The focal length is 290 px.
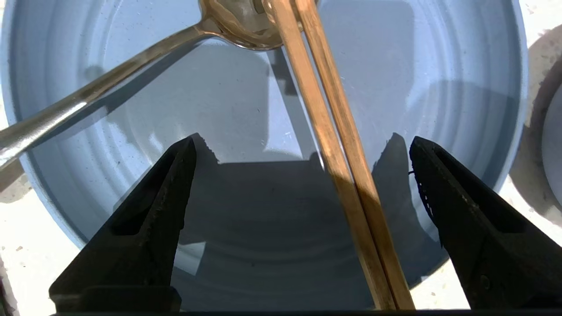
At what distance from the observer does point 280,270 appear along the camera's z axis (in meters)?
0.128

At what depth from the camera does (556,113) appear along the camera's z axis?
0.132 meters

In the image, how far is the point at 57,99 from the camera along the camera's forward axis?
0.387ft

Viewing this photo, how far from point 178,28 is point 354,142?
0.094 meters

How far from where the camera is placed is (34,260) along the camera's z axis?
136 mm

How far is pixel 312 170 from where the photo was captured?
5.21 inches

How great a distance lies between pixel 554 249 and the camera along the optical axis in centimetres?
6.9

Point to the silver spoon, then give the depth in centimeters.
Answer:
(87, 96), 11.4 centimeters

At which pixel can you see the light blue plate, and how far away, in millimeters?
(439,87), 133 millimeters

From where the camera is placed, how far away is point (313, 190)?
133 mm

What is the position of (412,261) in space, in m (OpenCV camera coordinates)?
(0.056, 0.042, 0.120)

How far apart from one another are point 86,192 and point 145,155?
0.027 meters

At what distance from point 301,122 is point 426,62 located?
66 millimetres

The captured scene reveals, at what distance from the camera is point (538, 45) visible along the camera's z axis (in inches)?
5.44

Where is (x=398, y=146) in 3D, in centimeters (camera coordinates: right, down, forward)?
(5.6, -0.7, 13.4)

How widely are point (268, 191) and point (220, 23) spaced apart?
7.7 centimetres
